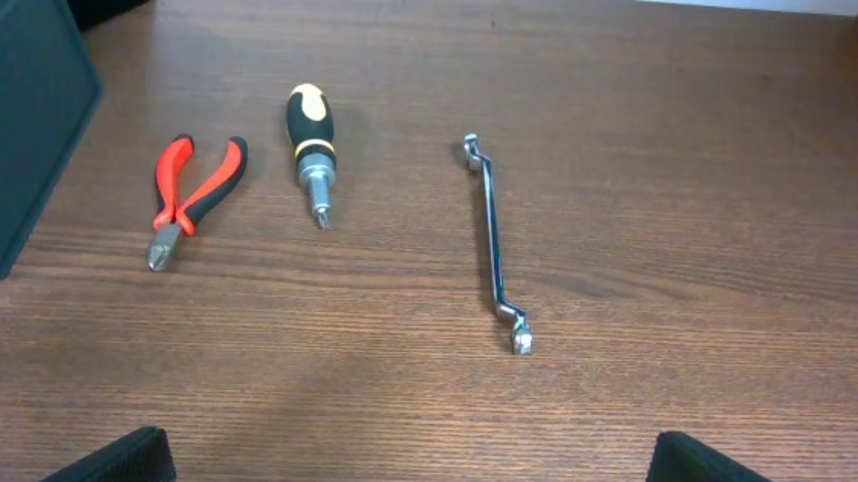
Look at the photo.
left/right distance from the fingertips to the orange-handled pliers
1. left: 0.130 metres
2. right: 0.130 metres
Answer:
1.
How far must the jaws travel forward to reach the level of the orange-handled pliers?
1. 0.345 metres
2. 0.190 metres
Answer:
2.
